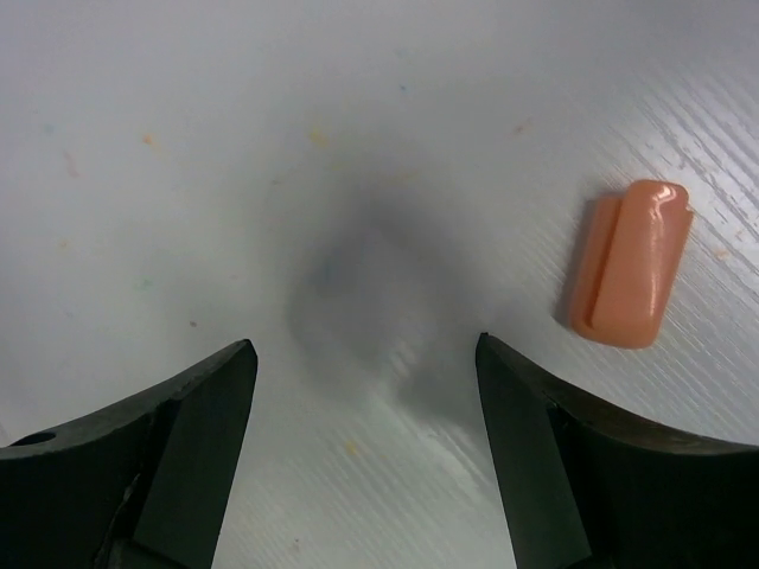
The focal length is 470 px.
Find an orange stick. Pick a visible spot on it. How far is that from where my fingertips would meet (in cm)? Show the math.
Where the fingertips would meet: pixel (365, 348), depth ≈ 14.9 cm
Orange stick: pixel (630, 263), depth ≈ 12.4 cm
Ahead = object depth - fingertip depth = 12.4 - 14.9 = -2.5 cm
Right of the fingertips ≈ 7.1 cm
Down from the fingertips ≈ -2.6 cm
Straight-line distance = √(ahead² + right² + down²) = √((-2.5)² + 7.1² + (-2.6)²) = 8.0 cm
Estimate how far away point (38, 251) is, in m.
0.204
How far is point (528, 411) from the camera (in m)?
0.097
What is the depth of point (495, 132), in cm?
13.9
